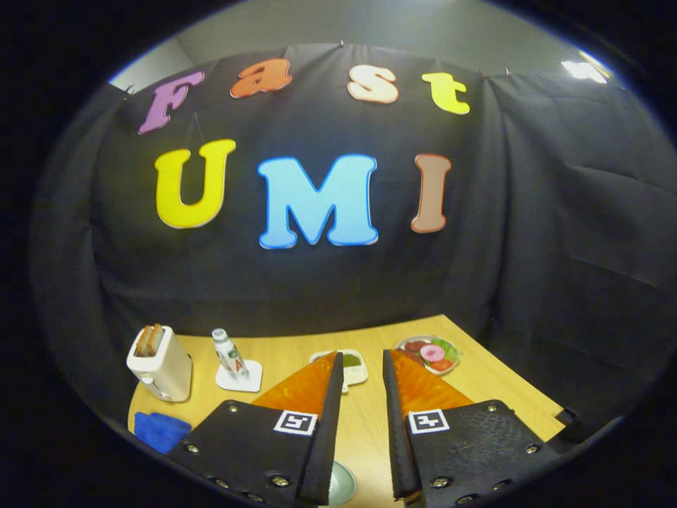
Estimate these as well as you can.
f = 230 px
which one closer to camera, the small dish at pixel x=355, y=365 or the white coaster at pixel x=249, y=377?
white coaster

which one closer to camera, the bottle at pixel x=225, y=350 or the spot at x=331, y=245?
bottle at pixel x=225, y=350

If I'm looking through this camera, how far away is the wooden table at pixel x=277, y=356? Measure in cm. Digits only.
60.9

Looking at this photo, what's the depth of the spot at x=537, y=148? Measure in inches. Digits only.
19.0

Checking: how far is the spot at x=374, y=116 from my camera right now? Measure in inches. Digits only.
21.8

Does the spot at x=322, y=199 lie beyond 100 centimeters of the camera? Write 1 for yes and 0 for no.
0

